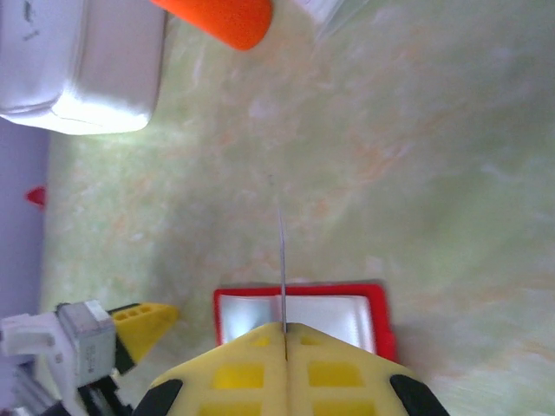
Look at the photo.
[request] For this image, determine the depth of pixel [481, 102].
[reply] ~0.188 meters
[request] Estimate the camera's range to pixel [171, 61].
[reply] ~0.369 meters
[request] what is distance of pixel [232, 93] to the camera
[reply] ~0.308 meters
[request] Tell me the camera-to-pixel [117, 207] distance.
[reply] ~0.427 meters
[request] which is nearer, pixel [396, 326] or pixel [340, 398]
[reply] pixel [340, 398]
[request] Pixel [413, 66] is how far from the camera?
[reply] ~0.211 meters
